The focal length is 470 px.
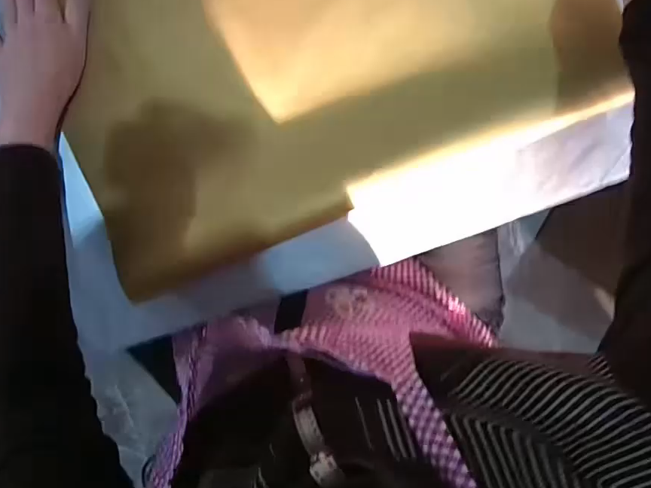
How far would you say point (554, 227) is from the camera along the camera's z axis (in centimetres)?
91.2

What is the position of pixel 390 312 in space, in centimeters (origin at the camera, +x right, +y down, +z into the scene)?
(6.1, 6.6, 43.6)

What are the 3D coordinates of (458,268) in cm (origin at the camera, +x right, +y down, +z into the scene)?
(13.8, 2.6, 46.8)

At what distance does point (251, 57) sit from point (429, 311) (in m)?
0.291

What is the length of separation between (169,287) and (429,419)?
0.825 ft

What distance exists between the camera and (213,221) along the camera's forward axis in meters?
0.353

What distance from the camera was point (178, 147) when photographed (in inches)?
13.42

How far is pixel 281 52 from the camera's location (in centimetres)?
32.9

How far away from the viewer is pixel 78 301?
1.233 ft

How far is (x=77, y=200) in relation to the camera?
35.9 cm

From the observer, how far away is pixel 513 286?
100.4 cm

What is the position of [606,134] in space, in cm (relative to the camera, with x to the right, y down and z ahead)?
(27.0, -10.6, 37.8)

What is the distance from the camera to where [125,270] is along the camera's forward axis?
36.8cm

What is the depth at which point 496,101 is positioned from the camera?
1.097 ft
